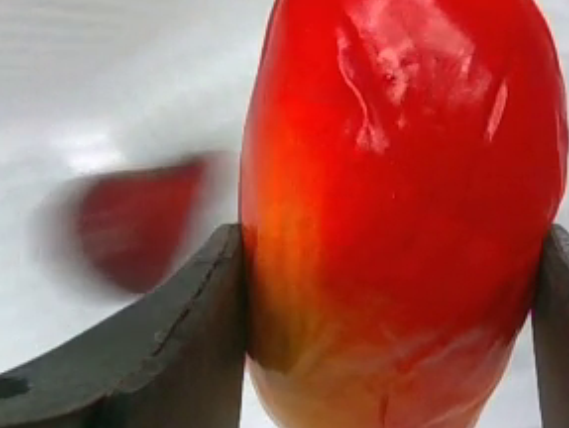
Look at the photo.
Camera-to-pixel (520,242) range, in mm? 120
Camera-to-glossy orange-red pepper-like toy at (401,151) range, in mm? 110
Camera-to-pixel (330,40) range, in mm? 109
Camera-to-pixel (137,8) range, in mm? 287
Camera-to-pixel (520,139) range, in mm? 113
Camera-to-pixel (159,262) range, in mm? 285
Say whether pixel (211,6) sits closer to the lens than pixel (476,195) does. no
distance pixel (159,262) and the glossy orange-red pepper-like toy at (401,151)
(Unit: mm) 187
